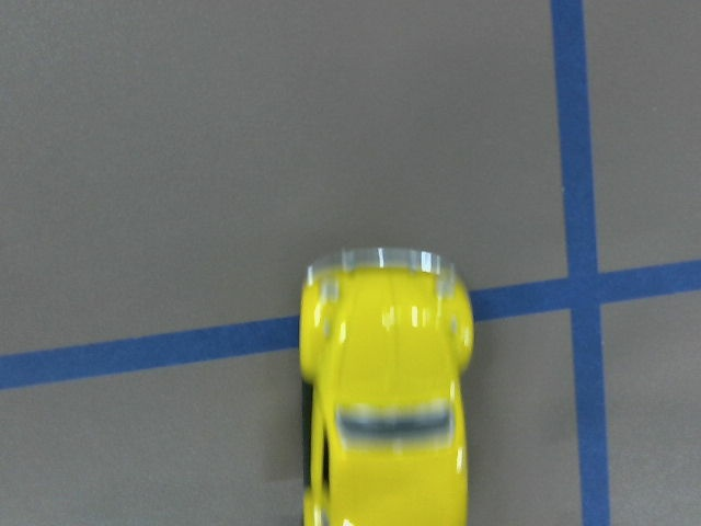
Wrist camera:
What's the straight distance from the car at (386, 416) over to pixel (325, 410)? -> approx. 15 millimeters
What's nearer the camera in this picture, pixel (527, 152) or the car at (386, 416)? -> the car at (386, 416)
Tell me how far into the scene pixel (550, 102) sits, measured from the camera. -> approx. 158 millimeters
